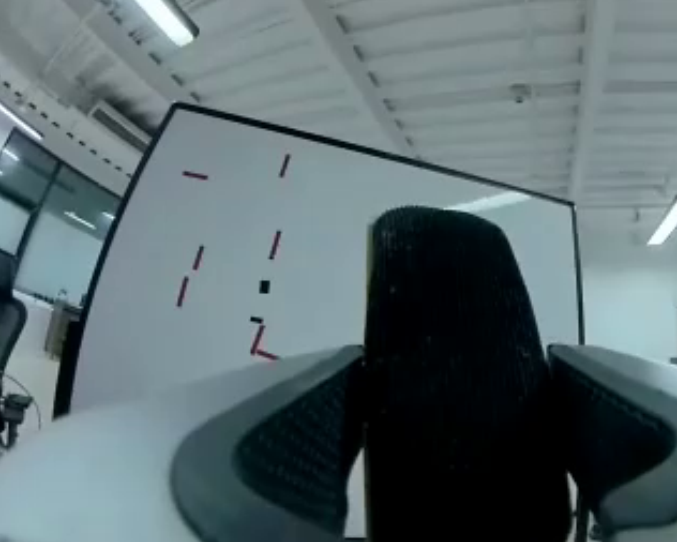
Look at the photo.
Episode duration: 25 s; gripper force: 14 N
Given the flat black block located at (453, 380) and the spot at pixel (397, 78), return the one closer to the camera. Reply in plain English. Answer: Going with the flat black block located at (453, 380).
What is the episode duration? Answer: 25 s
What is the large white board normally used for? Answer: Writing and drawing on
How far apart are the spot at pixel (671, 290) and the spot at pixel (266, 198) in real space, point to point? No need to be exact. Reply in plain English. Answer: It's about 461 cm.
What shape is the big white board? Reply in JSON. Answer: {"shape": "rectangle"}
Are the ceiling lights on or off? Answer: The ceiling lights are on.
